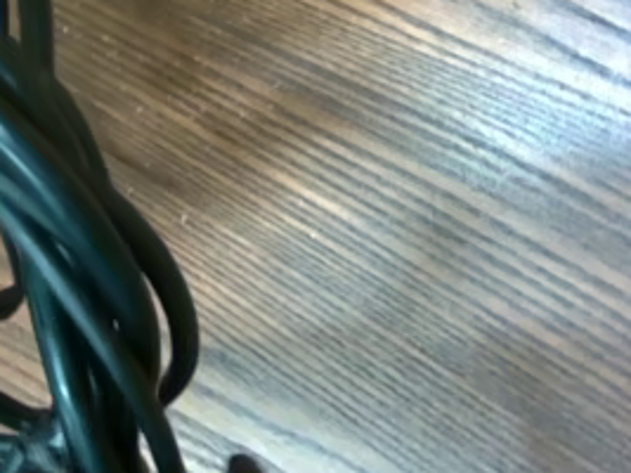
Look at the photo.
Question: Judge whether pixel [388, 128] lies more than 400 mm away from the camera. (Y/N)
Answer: N

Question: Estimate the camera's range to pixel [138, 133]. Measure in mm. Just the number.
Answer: 246

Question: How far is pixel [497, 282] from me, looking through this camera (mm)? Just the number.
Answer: 214

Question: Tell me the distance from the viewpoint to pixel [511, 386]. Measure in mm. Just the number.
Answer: 215

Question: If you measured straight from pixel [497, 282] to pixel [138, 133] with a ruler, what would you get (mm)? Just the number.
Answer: 118

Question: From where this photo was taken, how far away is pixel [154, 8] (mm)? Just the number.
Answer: 241

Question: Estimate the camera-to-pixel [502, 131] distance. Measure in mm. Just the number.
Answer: 212

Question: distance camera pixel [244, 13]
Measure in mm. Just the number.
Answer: 232

